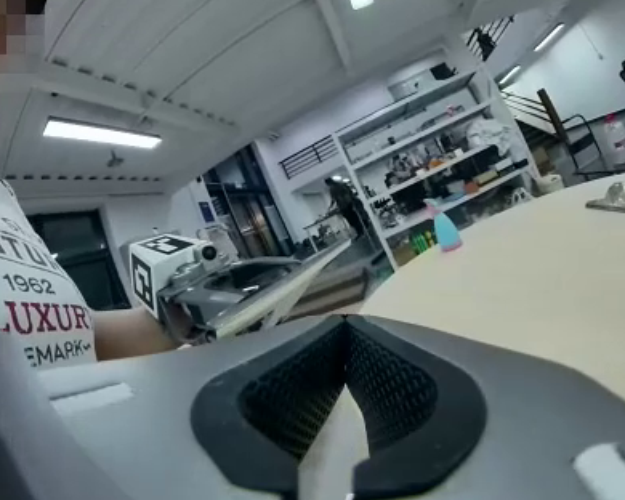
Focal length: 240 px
the spot at 326,159 depth ... 5.94 meters.
estimated depth of the spot at 125,236 ... 3.29 meters.
the spot at 374,120 camera distance ... 2.46 meters.
nearer item, the spot at 467,273 vs the spot at 268,98 ... The spot at 467,273.
distant one of the spot at 234,47, the spot at 329,290 ... The spot at 329,290.
